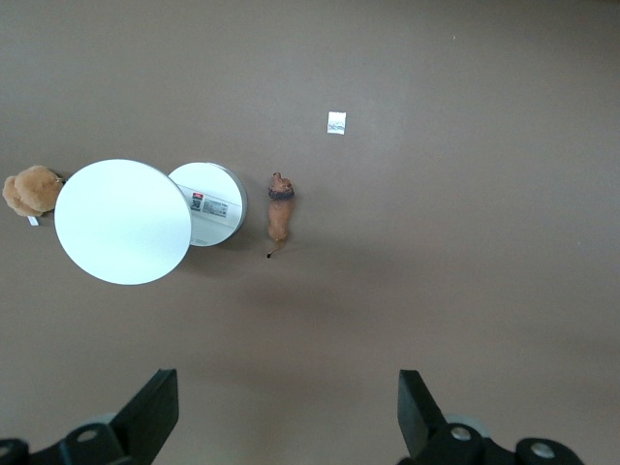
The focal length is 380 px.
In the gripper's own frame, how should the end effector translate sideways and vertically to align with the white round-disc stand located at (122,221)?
You'd move 0.161m to the left and 0.061m up.

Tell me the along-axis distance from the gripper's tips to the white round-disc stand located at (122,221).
Around 0.177m to go.

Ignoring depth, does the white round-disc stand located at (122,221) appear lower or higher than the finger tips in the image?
The white round-disc stand located at (122,221) is higher in the image.

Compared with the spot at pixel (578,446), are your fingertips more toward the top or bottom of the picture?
The fingertips are closer to the top edge than the spot at pixel (578,446).

